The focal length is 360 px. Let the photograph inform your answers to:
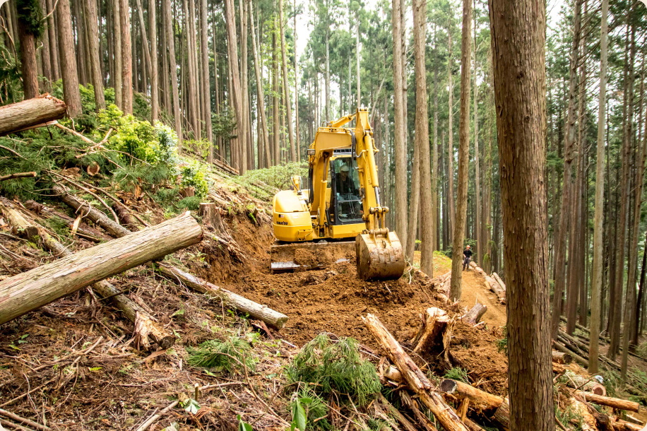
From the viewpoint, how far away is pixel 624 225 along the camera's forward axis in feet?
43.5

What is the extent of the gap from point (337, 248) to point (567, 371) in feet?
16.3

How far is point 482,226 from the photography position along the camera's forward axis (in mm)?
22969

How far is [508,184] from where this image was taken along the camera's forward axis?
1.98 metres

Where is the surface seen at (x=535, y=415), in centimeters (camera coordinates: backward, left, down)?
(-204, -119, 112)

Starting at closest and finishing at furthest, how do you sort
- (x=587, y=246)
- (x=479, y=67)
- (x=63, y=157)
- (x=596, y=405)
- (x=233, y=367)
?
(x=233, y=367) → (x=596, y=405) → (x=63, y=157) → (x=587, y=246) → (x=479, y=67)

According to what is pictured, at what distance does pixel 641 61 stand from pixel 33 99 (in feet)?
58.3

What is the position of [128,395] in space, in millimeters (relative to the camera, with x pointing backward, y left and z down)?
(-2713, 1460, 1344)

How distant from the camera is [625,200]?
12766 millimetres

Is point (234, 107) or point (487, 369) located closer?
point (487, 369)

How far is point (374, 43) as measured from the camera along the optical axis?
3516 cm

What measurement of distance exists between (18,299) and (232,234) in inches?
246

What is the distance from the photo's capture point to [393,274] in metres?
6.13

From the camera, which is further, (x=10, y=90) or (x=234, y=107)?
(x=234, y=107)

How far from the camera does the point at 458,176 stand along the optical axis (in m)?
7.04

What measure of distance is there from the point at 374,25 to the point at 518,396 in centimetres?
3808

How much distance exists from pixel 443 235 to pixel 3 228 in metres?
32.6

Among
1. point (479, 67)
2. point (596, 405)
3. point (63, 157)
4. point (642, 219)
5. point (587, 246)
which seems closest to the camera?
point (596, 405)

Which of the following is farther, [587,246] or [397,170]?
[587,246]

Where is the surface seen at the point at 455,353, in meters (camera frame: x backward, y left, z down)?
(-4.24, -1.54, 1.61)

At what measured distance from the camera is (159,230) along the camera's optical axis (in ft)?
11.7

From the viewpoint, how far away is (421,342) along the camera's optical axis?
4117 millimetres

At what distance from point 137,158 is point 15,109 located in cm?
359
